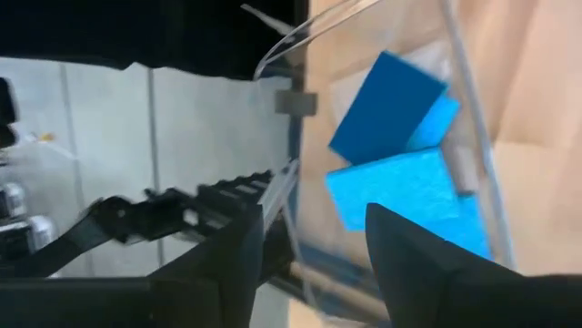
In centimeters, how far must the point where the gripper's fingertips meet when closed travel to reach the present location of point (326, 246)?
27.4

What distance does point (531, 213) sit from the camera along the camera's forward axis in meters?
0.238

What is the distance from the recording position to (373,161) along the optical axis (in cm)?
26.5

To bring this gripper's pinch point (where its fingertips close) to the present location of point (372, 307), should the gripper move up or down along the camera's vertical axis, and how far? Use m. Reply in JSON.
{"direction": "down", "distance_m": 0.139}

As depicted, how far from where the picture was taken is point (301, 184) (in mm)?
374

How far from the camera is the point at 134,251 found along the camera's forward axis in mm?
2700

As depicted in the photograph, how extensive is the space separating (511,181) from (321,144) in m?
0.184

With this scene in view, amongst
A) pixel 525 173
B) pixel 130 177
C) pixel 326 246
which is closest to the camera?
pixel 525 173

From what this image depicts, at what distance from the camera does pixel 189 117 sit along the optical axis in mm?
1822

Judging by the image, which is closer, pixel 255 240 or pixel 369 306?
pixel 255 240

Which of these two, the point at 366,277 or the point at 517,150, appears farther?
the point at 366,277

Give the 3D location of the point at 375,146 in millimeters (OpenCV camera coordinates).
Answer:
(80, -18, 273)

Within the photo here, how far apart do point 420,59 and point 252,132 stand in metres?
1.309

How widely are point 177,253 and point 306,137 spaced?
7.138ft

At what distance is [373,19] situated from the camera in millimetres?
287

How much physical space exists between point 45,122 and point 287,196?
407.6 cm

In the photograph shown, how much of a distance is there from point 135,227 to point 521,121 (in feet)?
1.627

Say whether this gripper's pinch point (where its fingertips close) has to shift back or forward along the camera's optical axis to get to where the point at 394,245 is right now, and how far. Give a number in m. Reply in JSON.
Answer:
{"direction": "back", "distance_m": 0.028}

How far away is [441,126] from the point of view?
25.3 cm

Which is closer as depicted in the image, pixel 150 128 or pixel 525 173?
pixel 525 173

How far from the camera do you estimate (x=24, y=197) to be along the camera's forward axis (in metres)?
4.221

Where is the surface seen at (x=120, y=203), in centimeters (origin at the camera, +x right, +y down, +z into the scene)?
(-25.8, 5.8, 45.1)

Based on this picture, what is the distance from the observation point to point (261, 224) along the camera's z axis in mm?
92

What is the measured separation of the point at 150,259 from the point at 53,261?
7.906ft

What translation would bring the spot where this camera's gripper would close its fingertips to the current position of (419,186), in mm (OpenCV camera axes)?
(101, -1, 140)

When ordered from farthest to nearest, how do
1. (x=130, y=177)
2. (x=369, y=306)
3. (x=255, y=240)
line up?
(x=130, y=177)
(x=369, y=306)
(x=255, y=240)

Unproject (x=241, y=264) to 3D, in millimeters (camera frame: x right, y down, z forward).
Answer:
(-11, 24, 71)
